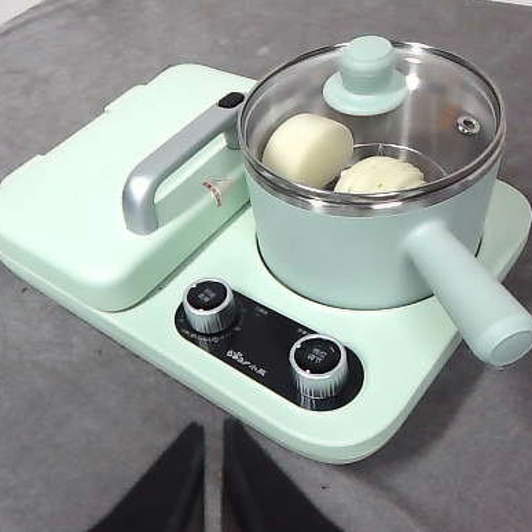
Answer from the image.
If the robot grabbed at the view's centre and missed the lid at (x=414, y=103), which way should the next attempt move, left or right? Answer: Right.
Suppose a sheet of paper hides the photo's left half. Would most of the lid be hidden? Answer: No.
